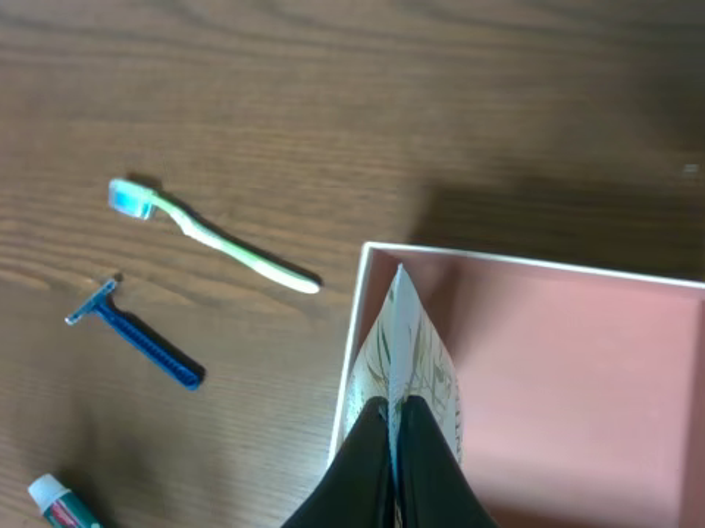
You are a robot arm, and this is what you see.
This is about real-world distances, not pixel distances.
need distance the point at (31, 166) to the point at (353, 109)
282mm
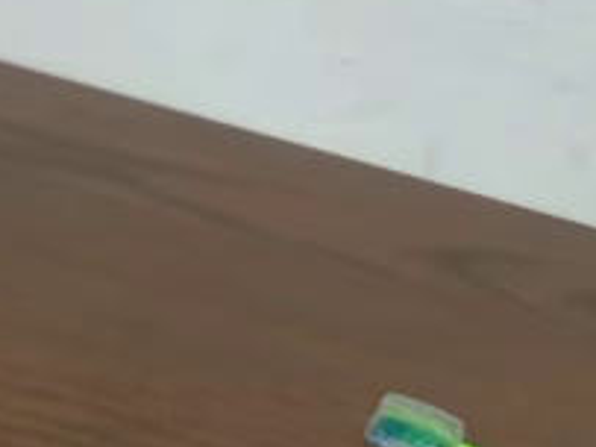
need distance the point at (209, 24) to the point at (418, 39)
126mm
